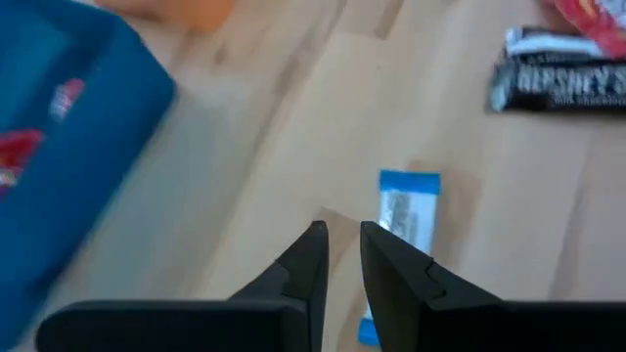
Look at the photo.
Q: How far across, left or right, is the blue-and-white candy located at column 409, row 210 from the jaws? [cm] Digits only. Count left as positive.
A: -4.1
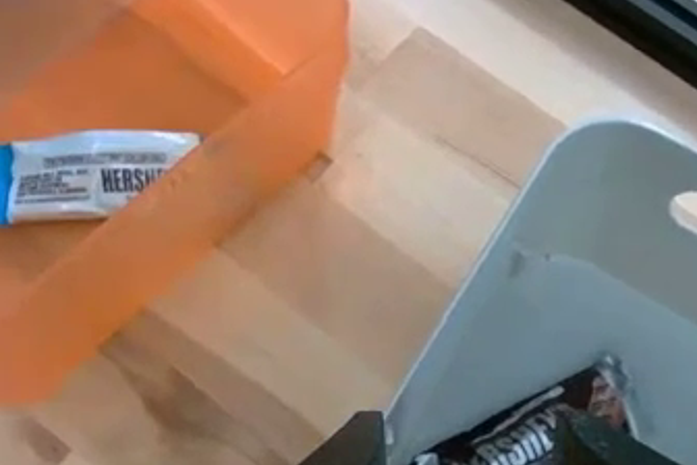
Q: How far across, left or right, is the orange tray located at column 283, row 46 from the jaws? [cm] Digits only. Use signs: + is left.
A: +6.8
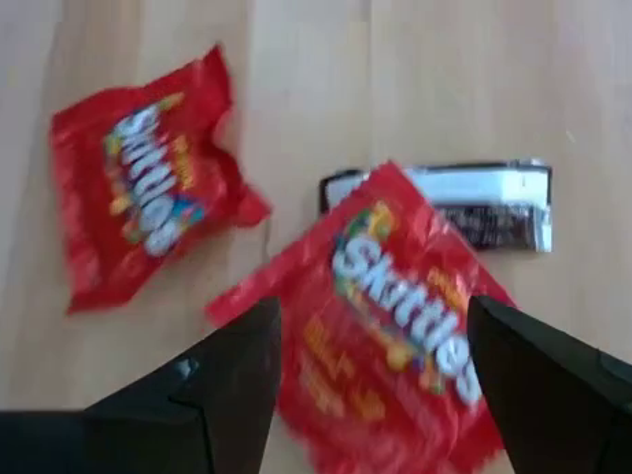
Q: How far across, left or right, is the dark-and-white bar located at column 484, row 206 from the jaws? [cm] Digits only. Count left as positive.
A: -3.2
